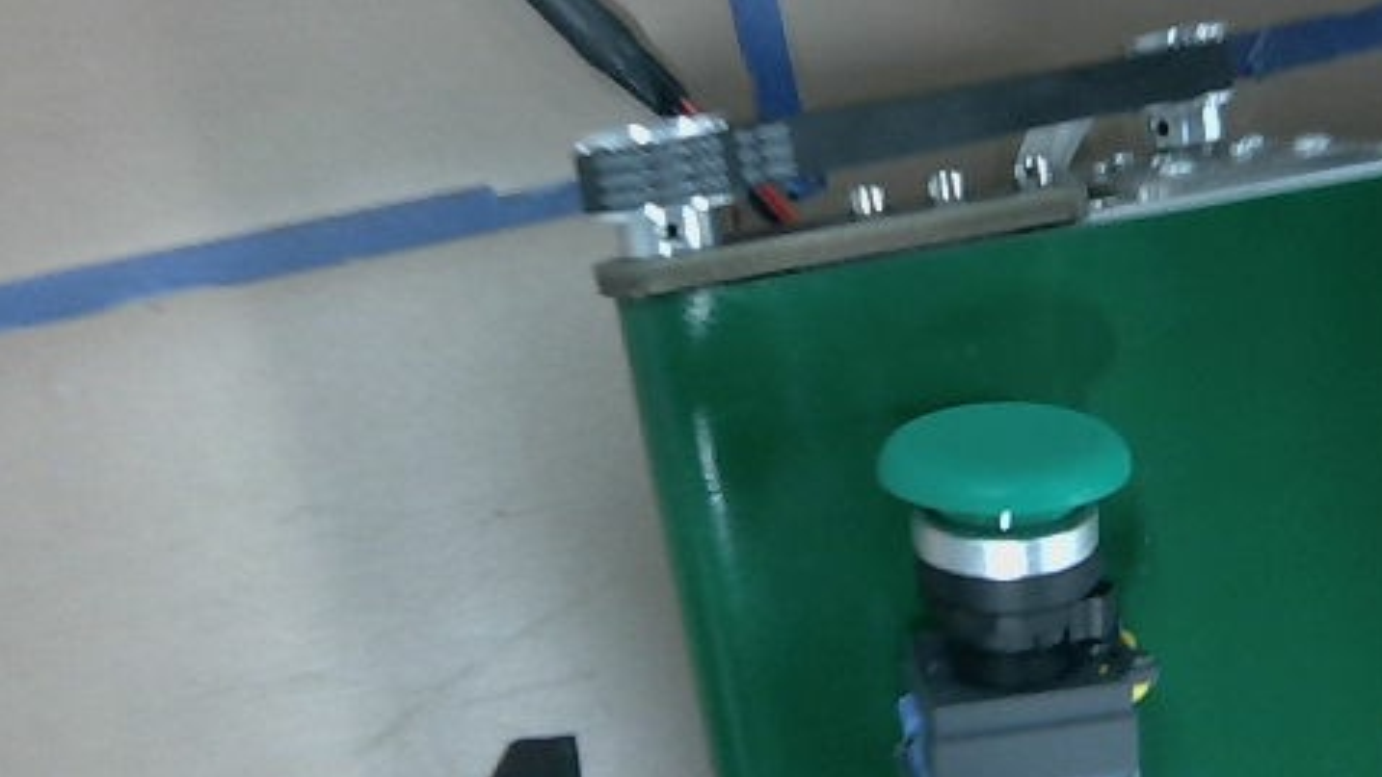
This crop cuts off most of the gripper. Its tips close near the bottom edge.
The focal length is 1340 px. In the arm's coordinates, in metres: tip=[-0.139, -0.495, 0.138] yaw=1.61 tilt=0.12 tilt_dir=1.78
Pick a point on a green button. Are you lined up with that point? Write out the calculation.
Green button: at (1004, 469)
Where the gripper would land: (911, 595)
Error right in the image ≈ 0.013 m
Error up in the image ≈ 0.023 m
Image right, in the arm's axes = (cos(yaw), sin(yaw)) = (cos(1.61), sin(1.61)) = (-0.039, 0.999)
Image up, in the arm's axes = (-sin(yaw), cos(yaw)) = (-0.999, -0.039)
Move = error right × image right + error up × image up = 0.013 × (-0.039, 0.999) + 0.023 × (-0.999, -0.039) = (-0.023, 0.012) m
Target = tip + move = (-0.139, -0.495) + (-0.023, 0.012) = (-0.162, -0.483) m
Length of the move = √((-0.023)² + 0.012²) = 0.026 m
Lined up (within 0.02 m)? 0.026 ≥ 0.02, so no
